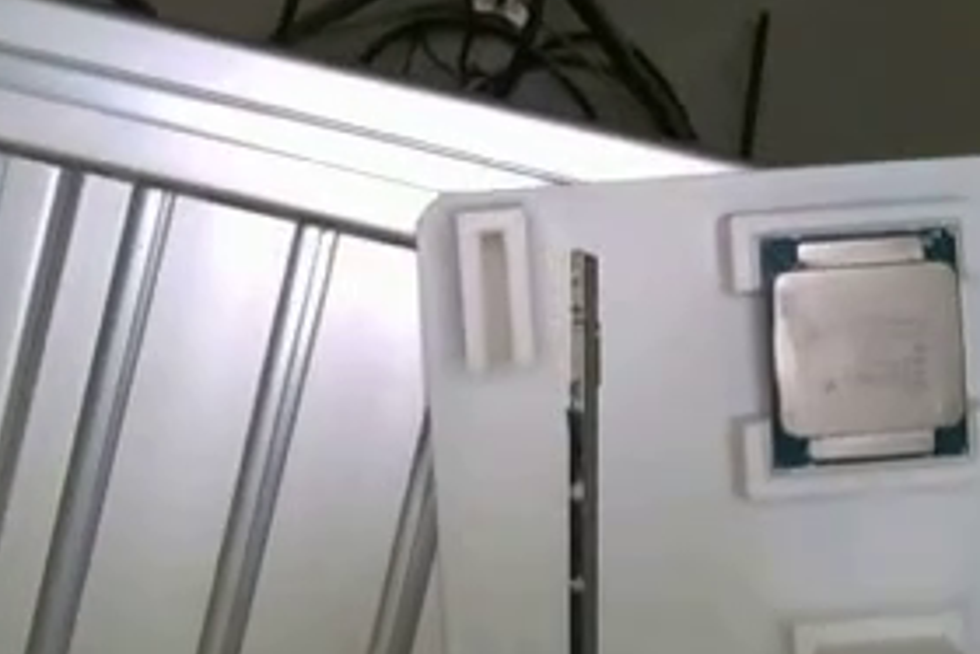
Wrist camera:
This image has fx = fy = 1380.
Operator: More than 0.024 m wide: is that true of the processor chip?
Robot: yes
